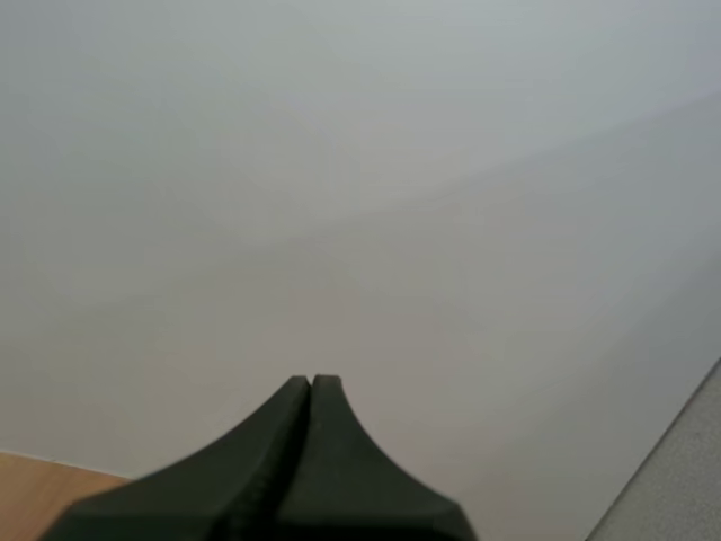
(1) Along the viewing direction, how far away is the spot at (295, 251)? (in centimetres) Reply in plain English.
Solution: Close to 35.0cm.
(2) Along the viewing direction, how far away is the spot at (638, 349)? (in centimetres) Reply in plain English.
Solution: Close to 39.1cm.
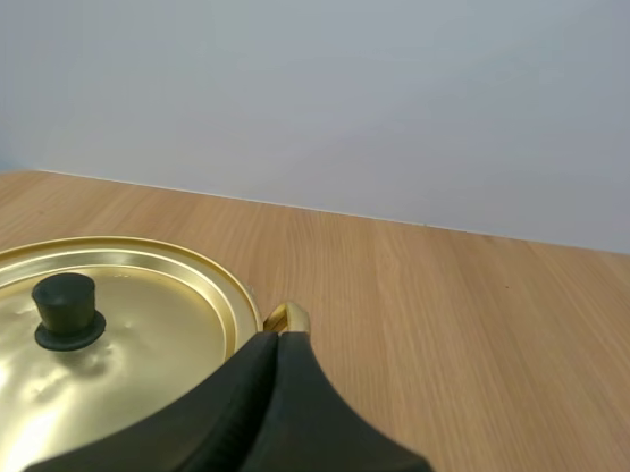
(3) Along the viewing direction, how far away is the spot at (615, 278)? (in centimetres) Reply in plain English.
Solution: Close to 45.5cm.
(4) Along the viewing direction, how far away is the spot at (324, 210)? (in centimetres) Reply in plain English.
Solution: Close to 50.3cm.
